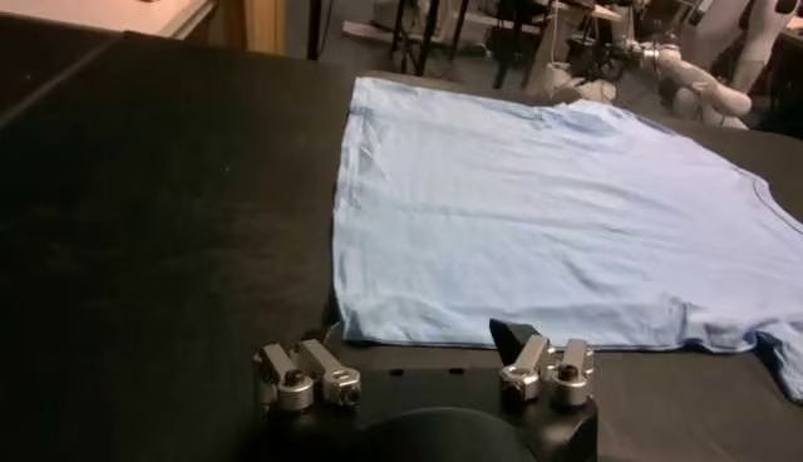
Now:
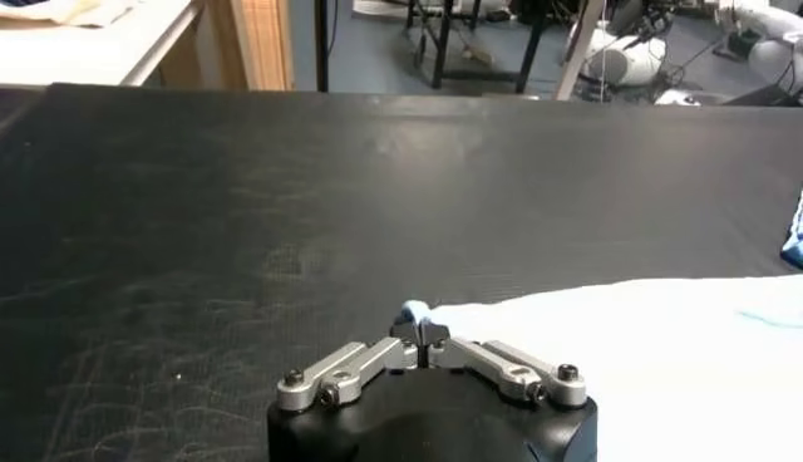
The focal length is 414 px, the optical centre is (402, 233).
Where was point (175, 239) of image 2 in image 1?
[220, 117]
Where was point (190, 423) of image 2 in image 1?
[235, 186]
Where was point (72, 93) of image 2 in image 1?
[137, 40]
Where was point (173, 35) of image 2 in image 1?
[199, 17]
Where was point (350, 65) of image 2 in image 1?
hidden
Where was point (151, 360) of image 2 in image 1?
[212, 162]
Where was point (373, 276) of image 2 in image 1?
[339, 148]
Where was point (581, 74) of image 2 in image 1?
hidden
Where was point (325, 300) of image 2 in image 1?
[310, 154]
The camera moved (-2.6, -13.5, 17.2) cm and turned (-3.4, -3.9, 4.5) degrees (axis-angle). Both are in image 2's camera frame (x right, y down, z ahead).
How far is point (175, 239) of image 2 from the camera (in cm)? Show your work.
Same point in image 1: (220, 117)
Lens distortion: small
Corrected for the turn = (220, 117) rotated by (3.4, 3.9, -4.5) degrees = (241, 107)
Disparity in y = 107 - 239 = -132 px
Pixels from centre = 107 - 233 = -126 px
Depth = (focal length · move down - pixels from centre · move ahead) / disparity = (414 · (-13.5) - (-126) · 17.2) / (-132) = (-5589 - (-2167.2)) / (-132) = -3421.8 / (-132) = 25.9 cm
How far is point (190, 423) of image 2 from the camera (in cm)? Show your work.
Same point in image 1: (235, 186)
Lens distortion: small
Corrected for the turn = (235, 186) rotated by (3.4, 3.9, -4.5) degrees = (262, 174)
Disparity in y = 174 - 423 = -249 px
Pixels from centre = 174 - 233 = -59 px
Depth = (focal length · move down - pixels from centre · move ahead) / disparity = (414 · (-13.5) - (-59) · 17.2) / (-249) = (-5589 - (-1014.8)) / (-249) = -4574.2 / (-249) = 18.4 cm
